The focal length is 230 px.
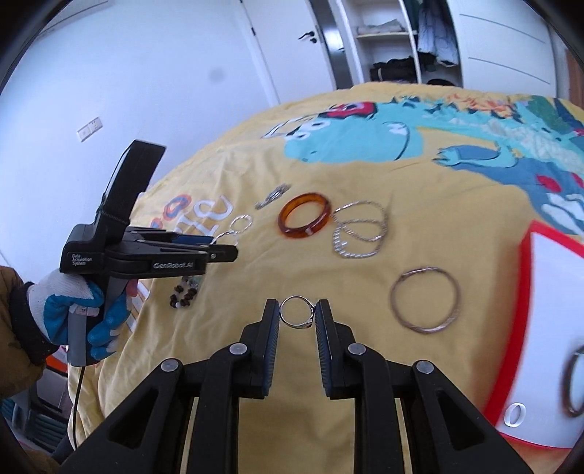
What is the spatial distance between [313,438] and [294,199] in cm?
29.2

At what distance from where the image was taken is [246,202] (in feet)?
1.231

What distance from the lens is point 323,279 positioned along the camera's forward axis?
225mm

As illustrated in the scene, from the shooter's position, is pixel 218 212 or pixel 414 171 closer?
pixel 414 171

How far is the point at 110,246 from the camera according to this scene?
117 mm

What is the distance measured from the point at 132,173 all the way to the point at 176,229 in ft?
0.870

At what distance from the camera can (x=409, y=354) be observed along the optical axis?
149 mm

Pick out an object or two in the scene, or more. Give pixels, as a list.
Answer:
- small white ring (515,414)
- dark ring (573,387)

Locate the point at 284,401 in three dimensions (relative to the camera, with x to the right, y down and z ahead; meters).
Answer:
(-0.010, 0.121, 0.149)

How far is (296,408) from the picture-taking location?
14.3 cm

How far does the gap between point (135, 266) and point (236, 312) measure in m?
0.123

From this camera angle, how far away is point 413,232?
228 millimetres

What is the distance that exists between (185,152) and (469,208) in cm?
177.1

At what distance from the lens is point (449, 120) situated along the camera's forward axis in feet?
1.332

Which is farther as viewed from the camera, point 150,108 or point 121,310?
point 150,108

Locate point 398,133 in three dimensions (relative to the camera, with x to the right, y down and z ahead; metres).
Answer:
(0.219, -0.251, 0.408)

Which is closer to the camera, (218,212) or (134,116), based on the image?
(218,212)

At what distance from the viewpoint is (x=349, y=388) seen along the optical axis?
0.066 metres
